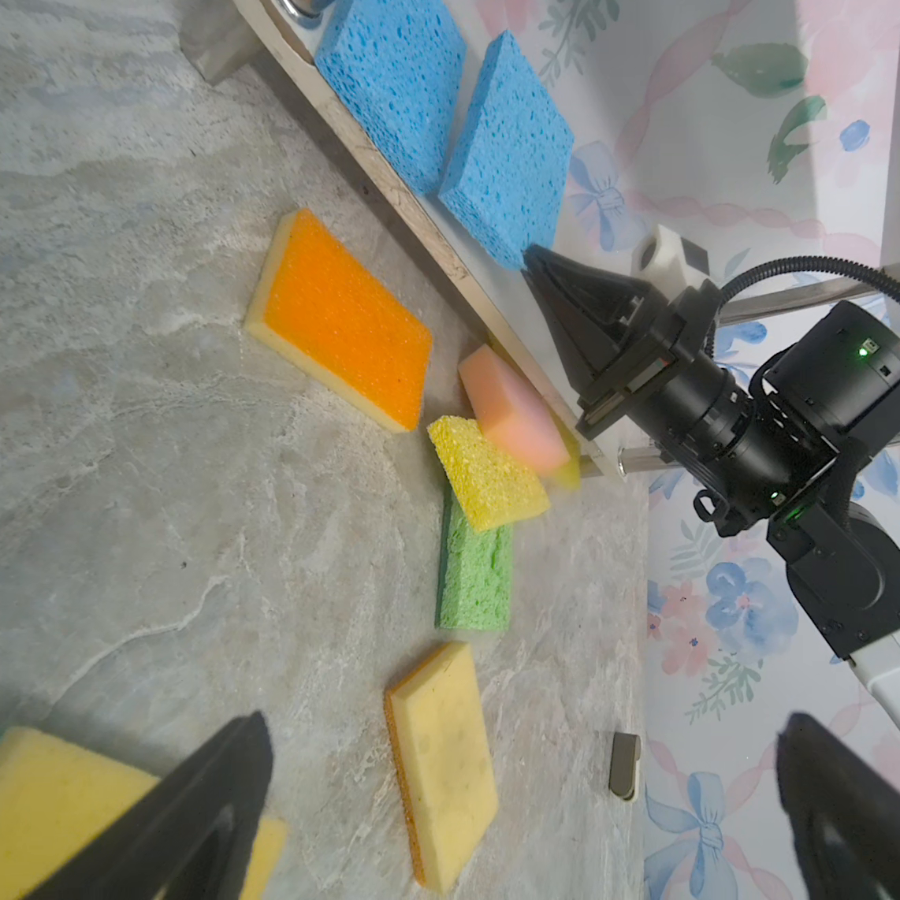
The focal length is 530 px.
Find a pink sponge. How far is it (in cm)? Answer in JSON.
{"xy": [515, 418], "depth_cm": 39.8}
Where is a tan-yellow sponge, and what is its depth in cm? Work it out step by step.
Position in the image: (500, 491)
Edges: (464, 418), (513, 521)
Apparent span = √((513 − 464)² + (521 − 418)²) = 114 px
Actual span ≈ 7.7 cm
Distance = focal length × actual span / apparent span = 530 × 7.7 / 114 = 35.8 cm
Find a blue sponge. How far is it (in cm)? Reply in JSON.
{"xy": [505, 176], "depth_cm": 29.9}
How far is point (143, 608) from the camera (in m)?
0.208
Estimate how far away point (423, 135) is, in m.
0.280
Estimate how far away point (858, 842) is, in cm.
7.2
